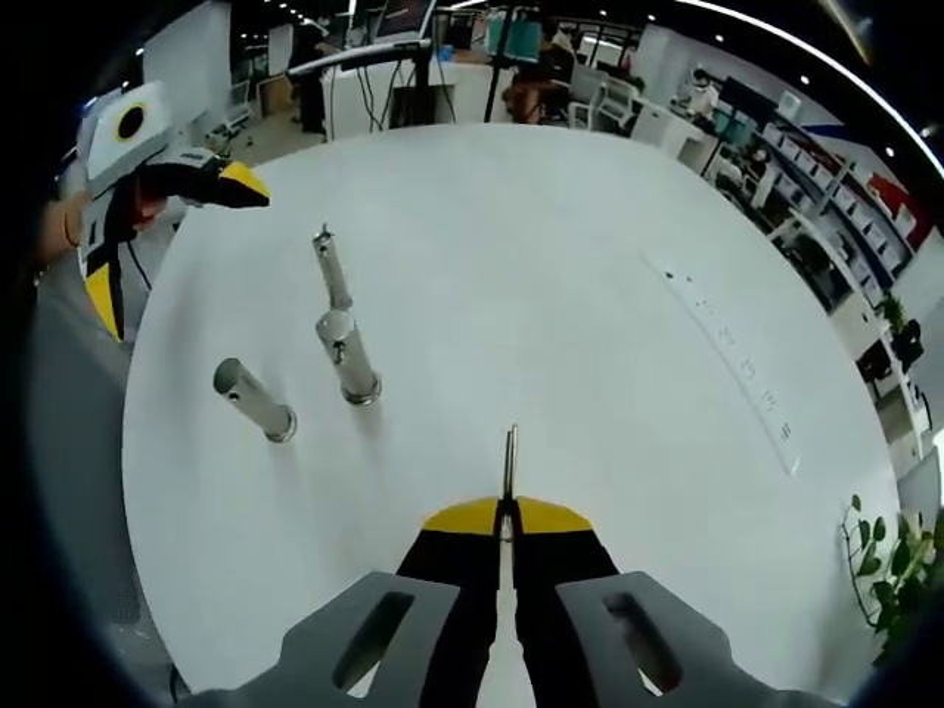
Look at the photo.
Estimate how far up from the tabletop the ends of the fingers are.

1.6 inches

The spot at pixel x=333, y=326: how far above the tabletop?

2.6 inches

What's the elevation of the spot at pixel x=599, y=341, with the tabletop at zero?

0.0 inches

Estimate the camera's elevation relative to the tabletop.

7.0 inches

